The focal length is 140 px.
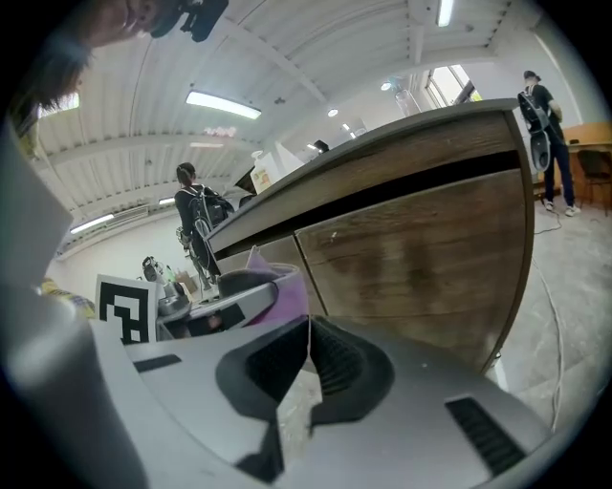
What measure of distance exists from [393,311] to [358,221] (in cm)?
17.3

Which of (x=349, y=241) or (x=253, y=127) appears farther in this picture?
(x=253, y=127)

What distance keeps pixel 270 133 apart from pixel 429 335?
13.564 feet

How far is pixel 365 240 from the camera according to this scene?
8.16 inches

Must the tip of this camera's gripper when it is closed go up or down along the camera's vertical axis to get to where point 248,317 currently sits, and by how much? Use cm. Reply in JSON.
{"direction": "down", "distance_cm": 2.4}

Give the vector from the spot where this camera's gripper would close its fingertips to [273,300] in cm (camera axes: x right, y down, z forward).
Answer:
(-3.7, 1.7, 6.6)

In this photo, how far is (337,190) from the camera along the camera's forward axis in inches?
7.82

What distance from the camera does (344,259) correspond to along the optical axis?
23.5 centimetres

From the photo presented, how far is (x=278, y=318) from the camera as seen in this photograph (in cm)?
17.7

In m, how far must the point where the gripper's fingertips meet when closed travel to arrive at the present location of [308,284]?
0.191

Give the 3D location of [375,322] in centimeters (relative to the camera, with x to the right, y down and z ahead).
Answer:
(12.9, 15.1, 24.8)

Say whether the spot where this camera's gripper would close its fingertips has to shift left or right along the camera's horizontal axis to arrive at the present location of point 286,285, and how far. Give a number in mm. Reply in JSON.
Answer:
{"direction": "left", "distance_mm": 23}

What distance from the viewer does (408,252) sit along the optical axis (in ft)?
0.595

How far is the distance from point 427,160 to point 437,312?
0.762 feet

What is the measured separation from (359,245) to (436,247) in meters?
0.112

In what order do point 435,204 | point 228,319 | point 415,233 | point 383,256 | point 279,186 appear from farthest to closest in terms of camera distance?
point 279,186, point 383,256, point 415,233, point 435,204, point 228,319

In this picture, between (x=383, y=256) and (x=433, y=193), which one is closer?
(x=433, y=193)

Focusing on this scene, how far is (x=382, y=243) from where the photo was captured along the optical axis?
0.196 meters

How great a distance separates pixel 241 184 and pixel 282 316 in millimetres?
5486

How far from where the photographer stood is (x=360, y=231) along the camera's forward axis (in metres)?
0.207

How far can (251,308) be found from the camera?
0.145 m

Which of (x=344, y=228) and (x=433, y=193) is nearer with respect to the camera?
(x=433, y=193)

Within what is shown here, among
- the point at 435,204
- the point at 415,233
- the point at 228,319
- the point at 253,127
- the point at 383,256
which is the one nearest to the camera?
the point at 228,319

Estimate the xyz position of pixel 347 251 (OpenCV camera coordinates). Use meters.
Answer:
(0.062, 0.011, 0.228)

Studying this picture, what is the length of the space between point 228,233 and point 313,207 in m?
0.276

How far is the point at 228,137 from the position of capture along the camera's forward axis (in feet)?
8.009

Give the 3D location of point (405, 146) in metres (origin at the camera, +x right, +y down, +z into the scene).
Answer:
(0.118, -0.119, 0.136)
